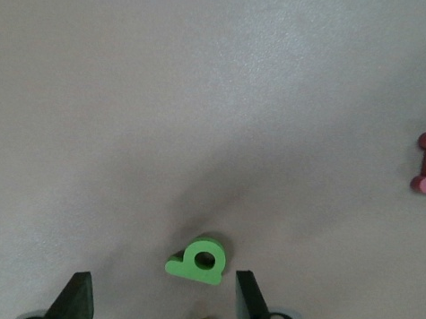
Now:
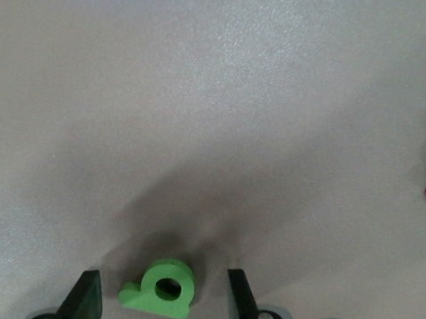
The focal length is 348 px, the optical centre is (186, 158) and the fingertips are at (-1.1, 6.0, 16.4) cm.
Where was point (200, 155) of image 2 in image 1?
[230, 156]
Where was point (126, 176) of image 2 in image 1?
[172, 172]
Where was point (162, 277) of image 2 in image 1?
[200, 251]
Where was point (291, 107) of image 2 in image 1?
[302, 118]
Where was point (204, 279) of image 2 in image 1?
[234, 253]
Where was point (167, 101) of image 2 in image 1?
[204, 113]
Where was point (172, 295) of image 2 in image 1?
[208, 265]
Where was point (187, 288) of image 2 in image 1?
[220, 259]
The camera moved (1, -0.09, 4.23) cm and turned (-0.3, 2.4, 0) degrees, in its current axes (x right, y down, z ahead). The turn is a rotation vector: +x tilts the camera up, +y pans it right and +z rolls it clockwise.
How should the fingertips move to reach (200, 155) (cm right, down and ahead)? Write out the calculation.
Same point in image 1: (230, 156)
Lens distortion: small
With the camera's turn undone = (230, 156) rotated by (0.3, -2.4, 0) degrees = (215, 154)
Parallax in x = 215 - 200 = 15 px
Pixels from centre = 215 - 186 = 29 px
Depth = (focal length * move right - pixels from centre * move ahead) / parallax = (348 * 1 - 29 * 4.23) / 15 = (348 - 122.67) / 15 = 225.33 / 15 = 15.0 cm
Right of the camera = (x - centre x) * depth / focal length = (200 - 186) * 15.0 / 348 = 0.6 cm
Down from the camera = (y - centre y) * depth / focal length = (155 - 158) * 15.0 / 348 = -0.1 cm
From the fingertips = (right, down, depth) - fingertips = (0.6, -0.1, 15.0) - (-1.1, 6.0, 16.4) = (1.7, -6.1, -1.4) cm
Is that point where the fingertips would close? no
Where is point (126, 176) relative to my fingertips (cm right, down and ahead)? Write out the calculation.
Same point in image 1: (172, 172)
Lens distortion: small
With the camera's turn undone = (172, 172) rotated by (0.3, -2.4, 0) degrees = (157, 170)
Parallax in x = 157 - 126 = 31 px
Pixels from centre = 157 - 186 = -29 px
Depth = (focal length * move right - pixels from centre * move ahead) / parallax = (348 * 1 - (-29) * 4.23) / 31 = (348 - (-122.67)) / 31 = 470.67 / 31 = 15.2 cm
Right of the camera = (x - centre x) * depth / focal length = (126 - 186) * 15.2 / 348 = -2.6 cm
Down from the camera = (y - centre y) * depth / focal length = (176 - 158) * 15.2 / 348 = 0.8 cm
From the fingertips = (right, down, depth) - fingertips = (-2.6, 0.8, 15.2) - (-1.1, 6.0, 16.4) = (-1.5, -5.2, -1.2) cm
Is that point where the fingertips would close? no
